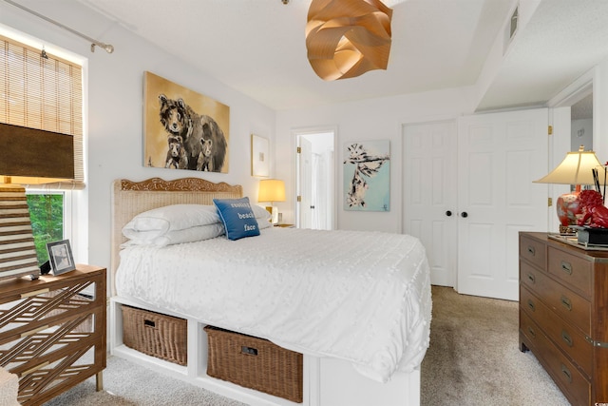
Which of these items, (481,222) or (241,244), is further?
(481,222)

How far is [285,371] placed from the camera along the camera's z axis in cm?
156

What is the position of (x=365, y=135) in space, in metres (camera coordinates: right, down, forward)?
(0.87, -0.95, 4.13)

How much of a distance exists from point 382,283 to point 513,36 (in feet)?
6.58

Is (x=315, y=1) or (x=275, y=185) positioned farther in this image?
(x=275, y=185)

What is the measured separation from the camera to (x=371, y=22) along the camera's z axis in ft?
5.28

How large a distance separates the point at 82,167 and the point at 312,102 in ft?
9.77

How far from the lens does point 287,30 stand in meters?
2.40

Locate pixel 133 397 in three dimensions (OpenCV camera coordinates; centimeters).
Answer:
(-97, 111, 166)

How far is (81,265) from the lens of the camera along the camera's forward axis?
1819mm

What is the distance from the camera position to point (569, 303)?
159 centimetres

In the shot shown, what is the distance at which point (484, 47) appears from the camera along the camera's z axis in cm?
267

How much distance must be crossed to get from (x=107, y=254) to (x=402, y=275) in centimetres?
215

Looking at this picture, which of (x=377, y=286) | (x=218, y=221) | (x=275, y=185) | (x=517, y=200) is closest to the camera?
(x=377, y=286)

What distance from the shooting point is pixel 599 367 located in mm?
1376

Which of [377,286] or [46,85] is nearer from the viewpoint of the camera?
[377,286]

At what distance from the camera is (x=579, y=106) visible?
11.6ft

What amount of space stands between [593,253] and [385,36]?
1559 mm

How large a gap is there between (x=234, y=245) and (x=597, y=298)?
2026 millimetres

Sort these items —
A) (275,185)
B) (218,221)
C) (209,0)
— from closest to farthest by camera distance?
1. (209,0)
2. (218,221)
3. (275,185)

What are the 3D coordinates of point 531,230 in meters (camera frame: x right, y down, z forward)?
(2.58, 0.31, 3.31)

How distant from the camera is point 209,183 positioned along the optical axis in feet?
10.5

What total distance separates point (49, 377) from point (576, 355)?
8.92 ft
